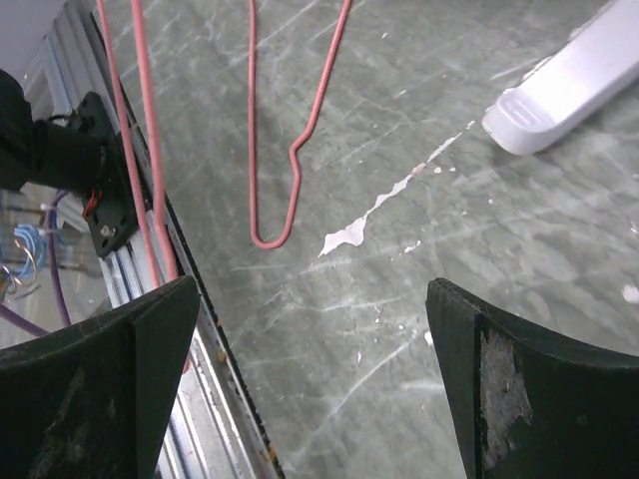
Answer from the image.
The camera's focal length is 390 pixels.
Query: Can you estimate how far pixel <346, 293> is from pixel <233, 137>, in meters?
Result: About 0.168 meters, straight-line.
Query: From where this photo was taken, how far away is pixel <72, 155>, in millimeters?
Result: Roughly 372 millimeters from the viewpoint.
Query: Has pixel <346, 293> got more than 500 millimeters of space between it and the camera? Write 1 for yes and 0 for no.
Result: 0
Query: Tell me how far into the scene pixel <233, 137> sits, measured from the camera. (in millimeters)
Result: 326 millimeters from the camera.
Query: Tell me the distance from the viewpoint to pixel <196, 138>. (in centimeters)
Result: I'd say 35.1 centimeters.
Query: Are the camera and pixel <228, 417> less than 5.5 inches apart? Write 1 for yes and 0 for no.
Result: 0
